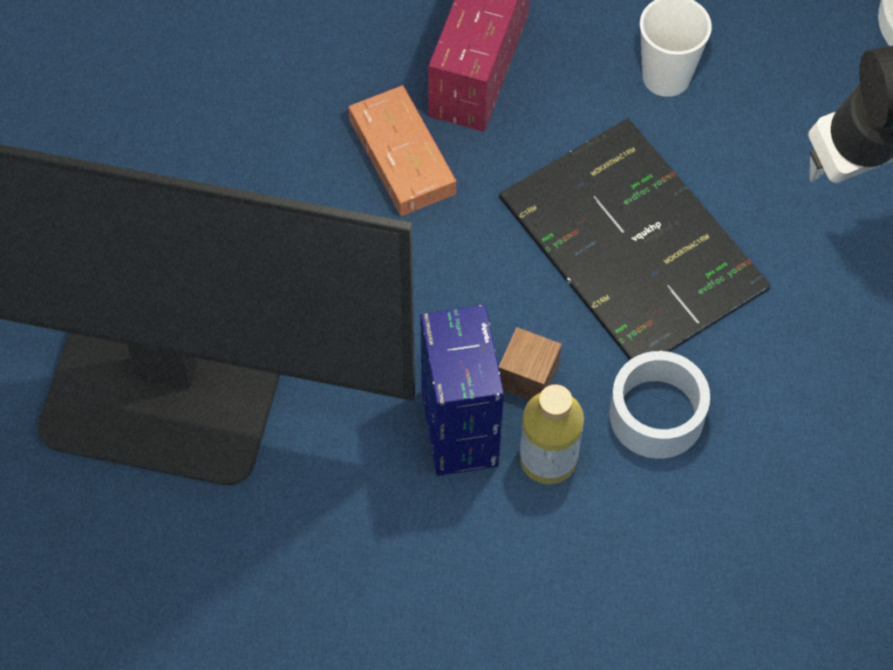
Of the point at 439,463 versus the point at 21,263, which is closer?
the point at 21,263

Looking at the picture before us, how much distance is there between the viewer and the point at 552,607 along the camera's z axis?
1.940 meters

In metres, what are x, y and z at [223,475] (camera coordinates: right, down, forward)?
(-0.218, 0.138, 1.989)

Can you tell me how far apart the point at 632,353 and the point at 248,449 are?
39.7 cm

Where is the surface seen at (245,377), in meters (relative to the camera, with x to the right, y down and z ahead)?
(-0.201, 0.042, 2.039)

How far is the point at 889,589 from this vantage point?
6.398ft

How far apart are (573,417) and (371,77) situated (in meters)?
0.512

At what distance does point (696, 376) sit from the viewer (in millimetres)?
2000

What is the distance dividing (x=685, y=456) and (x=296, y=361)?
1.328 feet

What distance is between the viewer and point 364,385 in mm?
1913

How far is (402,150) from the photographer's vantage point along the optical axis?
214.1 centimetres

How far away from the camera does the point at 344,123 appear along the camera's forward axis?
2.190 meters

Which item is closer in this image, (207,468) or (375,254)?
(375,254)

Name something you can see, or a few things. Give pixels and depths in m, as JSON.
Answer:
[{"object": "monitor", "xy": [191, 302], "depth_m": 1.837}, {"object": "cup", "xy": [672, 44], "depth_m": 2.209}]

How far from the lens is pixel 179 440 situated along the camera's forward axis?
2.006 m

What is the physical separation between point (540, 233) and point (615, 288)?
3.92 inches

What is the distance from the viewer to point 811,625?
76.09 inches

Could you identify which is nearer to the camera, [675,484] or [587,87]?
[675,484]
